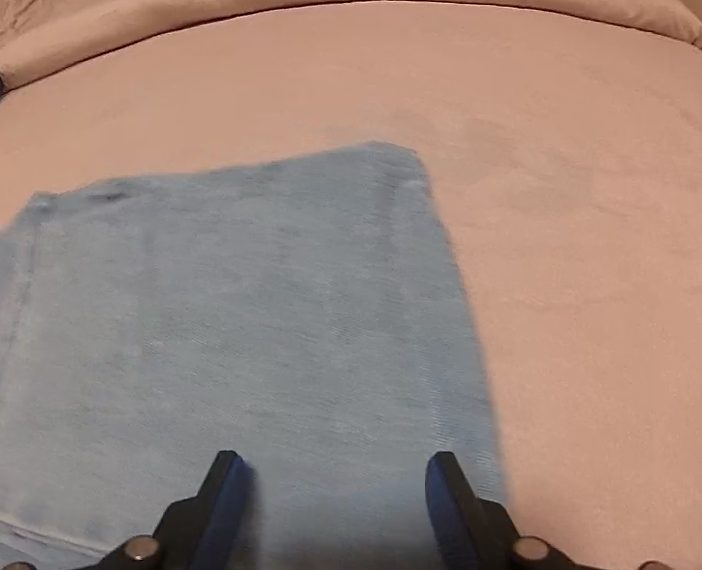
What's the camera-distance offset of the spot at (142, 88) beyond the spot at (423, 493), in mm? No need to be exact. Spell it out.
two hundred sixty-seven millimetres
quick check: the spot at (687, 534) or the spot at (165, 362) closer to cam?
the spot at (687, 534)
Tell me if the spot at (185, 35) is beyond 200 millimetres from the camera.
yes
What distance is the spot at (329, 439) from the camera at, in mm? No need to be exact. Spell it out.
one hundred thirty millimetres
